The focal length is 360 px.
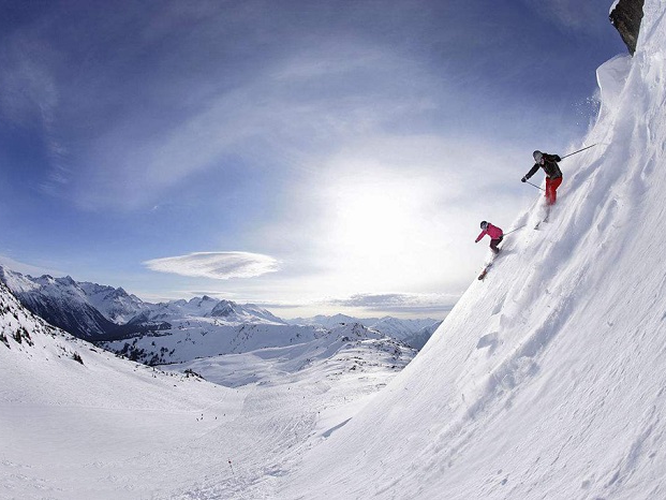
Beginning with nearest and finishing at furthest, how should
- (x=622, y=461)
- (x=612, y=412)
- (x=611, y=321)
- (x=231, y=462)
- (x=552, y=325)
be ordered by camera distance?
(x=622, y=461), (x=612, y=412), (x=611, y=321), (x=552, y=325), (x=231, y=462)

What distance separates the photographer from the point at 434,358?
12.3 meters

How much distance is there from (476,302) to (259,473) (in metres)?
10.5

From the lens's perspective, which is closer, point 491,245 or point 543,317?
point 543,317

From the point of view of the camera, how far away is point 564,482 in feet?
14.5

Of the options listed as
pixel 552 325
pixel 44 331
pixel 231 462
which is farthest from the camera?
pixel 44 331

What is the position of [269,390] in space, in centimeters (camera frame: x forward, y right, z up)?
(4799, -826, -1848)

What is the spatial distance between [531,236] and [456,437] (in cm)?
713

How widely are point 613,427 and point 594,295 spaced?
3047mm

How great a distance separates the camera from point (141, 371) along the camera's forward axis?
4931 centimetres

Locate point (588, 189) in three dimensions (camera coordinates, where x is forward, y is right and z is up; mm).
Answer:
(9107, 6603, 1565)

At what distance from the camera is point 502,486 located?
520cm

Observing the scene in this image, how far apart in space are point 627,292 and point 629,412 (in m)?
2.47

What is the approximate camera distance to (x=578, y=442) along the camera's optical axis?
4734 mm

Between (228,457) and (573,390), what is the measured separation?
684 inches

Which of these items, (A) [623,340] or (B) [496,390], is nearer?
(A) [623,340]

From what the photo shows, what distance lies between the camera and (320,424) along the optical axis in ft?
60.8

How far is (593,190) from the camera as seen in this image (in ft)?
28.9

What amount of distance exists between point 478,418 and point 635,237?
4.58 metres

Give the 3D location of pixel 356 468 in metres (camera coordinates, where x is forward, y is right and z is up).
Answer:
(10.06, 0.68, -6.09)

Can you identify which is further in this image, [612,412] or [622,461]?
[612,412]

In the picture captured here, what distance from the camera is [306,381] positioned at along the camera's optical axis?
63188 millimetres

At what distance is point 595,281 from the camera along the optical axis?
22.7ft
